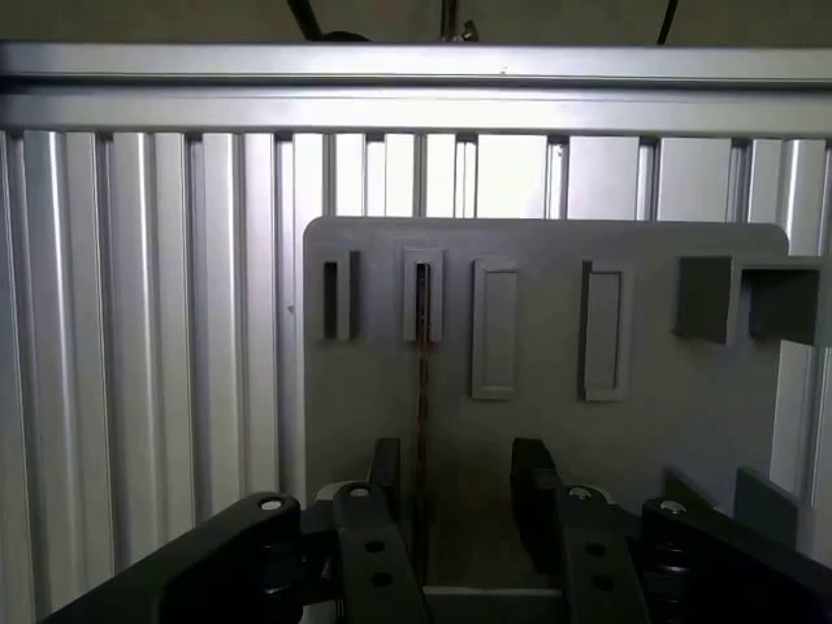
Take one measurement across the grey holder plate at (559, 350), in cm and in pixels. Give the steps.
Actual size: about 20.5 cm
Opposite edges: (306, 400), (774, 407)
Size in the image = sqrt((774 - 306)^2 + (407 - 400)^2) = 468 px
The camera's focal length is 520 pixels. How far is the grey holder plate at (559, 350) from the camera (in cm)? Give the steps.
Distance = focal length * actual size / size in the image = 520 * 20.5 / 468 = 22.8 cm
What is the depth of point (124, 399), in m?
0.235
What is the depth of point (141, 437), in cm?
23.6
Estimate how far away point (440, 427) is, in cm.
22.4
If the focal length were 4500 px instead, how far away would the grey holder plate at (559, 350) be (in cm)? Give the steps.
Distance = focal length * actual size / size in the image = 4500 * 20.5 / 468 = 197.1 cm
